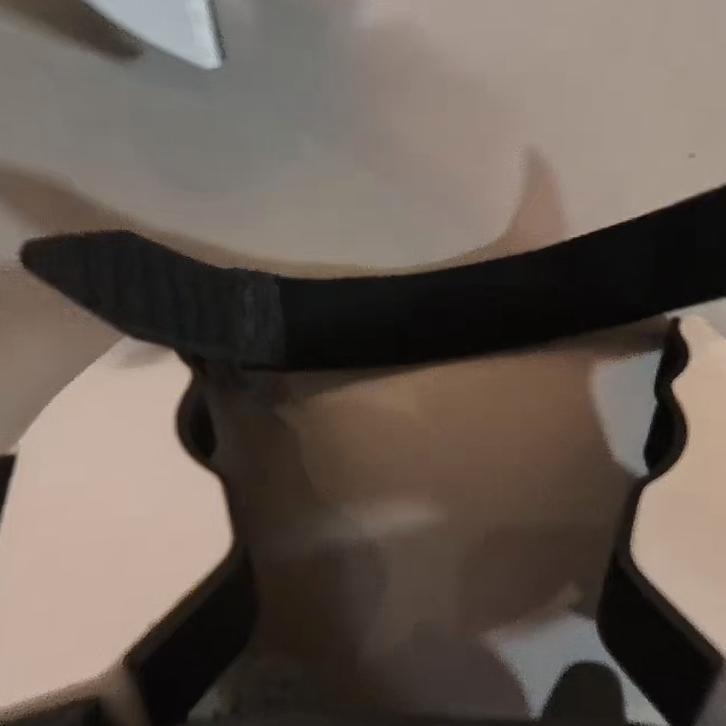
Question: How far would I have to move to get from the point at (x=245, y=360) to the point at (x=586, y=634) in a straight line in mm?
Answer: I get 92 mm.

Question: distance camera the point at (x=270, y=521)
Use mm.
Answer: I'd say 144 mm.

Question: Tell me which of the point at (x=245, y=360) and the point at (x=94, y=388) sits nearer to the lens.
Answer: The point at (x=94, y=388) is nearer.

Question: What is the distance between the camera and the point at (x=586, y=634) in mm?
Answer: Looks like 130 mm.

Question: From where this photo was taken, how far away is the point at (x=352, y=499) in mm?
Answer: The point at (x=352, y=499) sits about 142 mm away.

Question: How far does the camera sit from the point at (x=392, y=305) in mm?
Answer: Its depth is about 142 mm.

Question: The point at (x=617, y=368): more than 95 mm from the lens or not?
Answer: Yes.

